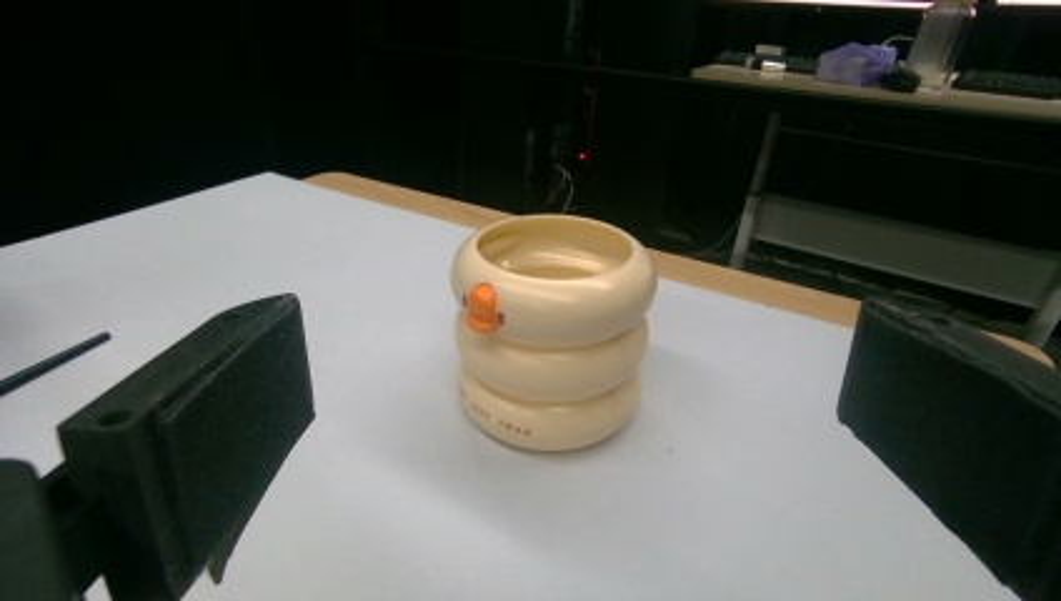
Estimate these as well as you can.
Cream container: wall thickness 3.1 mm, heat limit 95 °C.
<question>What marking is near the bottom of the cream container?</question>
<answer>Small printed lettering</answer>
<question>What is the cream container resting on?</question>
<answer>The cream container is on the white surface of the table.</answer>
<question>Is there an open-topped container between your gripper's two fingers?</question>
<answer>Yes, an open-topped container is between the two fingers.</answer>
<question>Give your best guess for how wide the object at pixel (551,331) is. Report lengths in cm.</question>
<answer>9.4</answer>
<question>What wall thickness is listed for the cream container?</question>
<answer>3.1 mm</answer>
